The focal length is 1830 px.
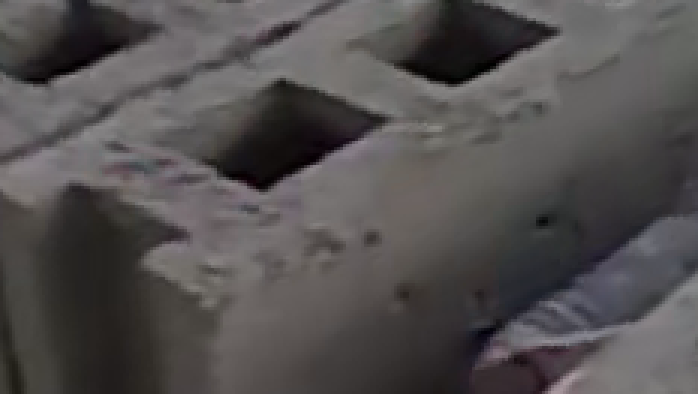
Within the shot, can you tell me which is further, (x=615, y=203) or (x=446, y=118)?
(x=615, y=203)

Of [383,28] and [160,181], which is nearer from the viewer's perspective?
[160,181]

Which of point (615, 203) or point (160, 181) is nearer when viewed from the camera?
point (160, 181)

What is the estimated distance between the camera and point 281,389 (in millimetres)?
689

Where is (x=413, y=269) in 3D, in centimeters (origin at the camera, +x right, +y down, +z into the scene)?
(2.5, 2.8, 71.2)

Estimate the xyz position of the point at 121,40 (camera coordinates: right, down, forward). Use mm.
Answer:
(-99, -69, 804)

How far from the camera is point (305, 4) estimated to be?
2.736ft

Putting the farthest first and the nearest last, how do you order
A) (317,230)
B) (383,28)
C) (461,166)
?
(383,28), (461,166), (317,230)

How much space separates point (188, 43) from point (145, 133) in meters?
0.076

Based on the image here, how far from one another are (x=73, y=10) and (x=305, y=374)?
0.233 metres

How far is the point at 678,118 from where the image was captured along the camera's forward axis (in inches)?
33.46

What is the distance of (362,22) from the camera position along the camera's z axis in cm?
81.6

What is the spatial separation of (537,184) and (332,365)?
135mm

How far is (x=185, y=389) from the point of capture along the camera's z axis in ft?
2.154

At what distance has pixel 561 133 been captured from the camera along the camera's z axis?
0.783m

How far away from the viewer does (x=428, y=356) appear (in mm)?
717

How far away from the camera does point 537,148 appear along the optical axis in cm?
76.9

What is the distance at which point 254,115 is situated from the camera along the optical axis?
75.4 centimetres

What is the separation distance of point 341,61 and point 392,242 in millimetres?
136

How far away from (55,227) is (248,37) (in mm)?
157

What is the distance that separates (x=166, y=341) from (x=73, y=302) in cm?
4.9

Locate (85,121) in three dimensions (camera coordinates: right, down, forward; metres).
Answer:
(-0.104, -0.030, 0.725)

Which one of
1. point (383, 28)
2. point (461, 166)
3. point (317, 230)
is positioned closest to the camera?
point (317, 230)
